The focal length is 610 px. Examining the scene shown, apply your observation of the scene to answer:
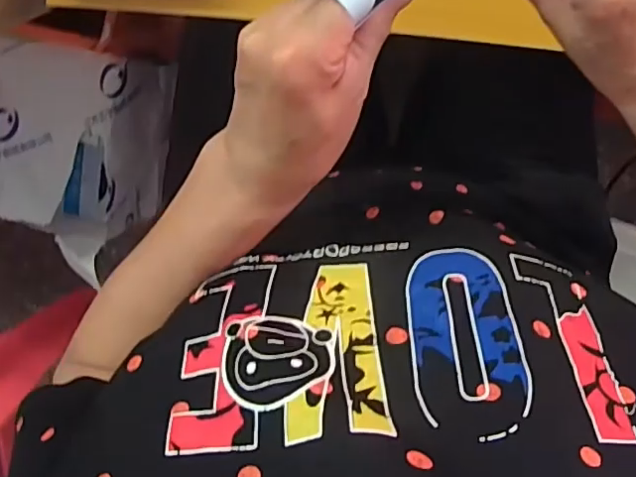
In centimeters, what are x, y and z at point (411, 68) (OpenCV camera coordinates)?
(8.8, -16.0, 55.6)

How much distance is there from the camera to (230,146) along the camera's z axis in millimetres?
303

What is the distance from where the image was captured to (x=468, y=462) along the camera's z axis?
0.654ft

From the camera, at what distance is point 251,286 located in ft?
0.968

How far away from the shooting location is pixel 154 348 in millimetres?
284

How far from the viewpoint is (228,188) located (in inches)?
12.25

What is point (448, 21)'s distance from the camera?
39.2cm

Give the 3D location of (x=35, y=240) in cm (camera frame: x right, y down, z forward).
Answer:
(-58.0, 3.4, 116.1)

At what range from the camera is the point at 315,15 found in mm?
245

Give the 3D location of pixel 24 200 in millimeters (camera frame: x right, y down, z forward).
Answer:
(-405, -30, 772)

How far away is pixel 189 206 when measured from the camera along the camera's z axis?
1.069ft

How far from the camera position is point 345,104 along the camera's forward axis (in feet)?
0.901
